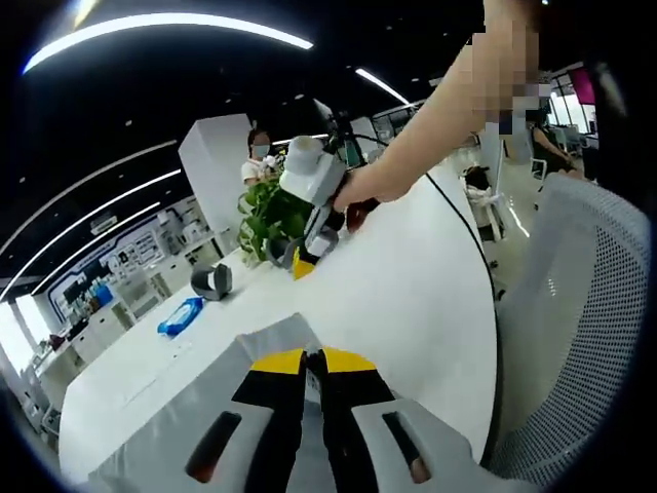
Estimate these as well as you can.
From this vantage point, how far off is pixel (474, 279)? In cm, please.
29.6
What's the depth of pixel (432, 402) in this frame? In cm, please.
16.3
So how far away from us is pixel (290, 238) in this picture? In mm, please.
680
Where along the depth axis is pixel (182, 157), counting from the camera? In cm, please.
324.6
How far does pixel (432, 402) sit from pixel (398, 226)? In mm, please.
533
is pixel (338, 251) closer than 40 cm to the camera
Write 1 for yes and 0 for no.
0
